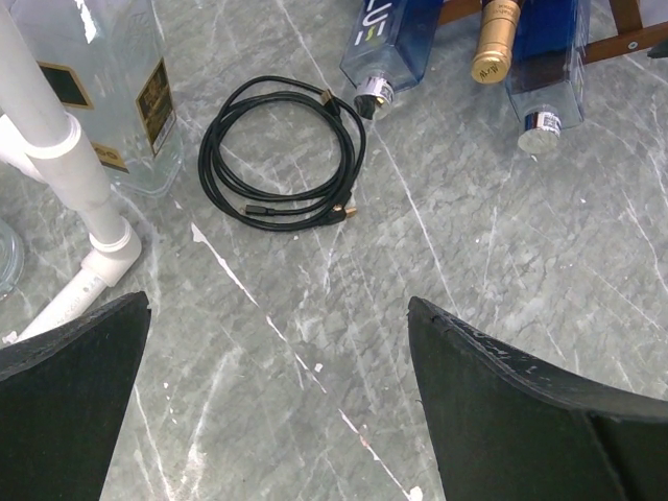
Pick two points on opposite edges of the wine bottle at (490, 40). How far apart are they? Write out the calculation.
Real size ≈ 2.5 cm
Endpoints: (479, 38), (512, 44)
Size in pixels = √((512 − 479)² + (44 − 38)²) = 34 px
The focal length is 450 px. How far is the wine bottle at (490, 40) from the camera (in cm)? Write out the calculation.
Distance = focal length × real size / size in pixels = 450 × 2.5 / 34 = 33.1 cm
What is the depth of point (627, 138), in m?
0.510
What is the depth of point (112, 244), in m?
0.361
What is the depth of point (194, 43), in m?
0.509
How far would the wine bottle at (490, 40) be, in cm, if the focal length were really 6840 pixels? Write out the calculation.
Distance = focal length × real size / size in pixels = 6840 × 2.5 / 34 = 502.9 cm
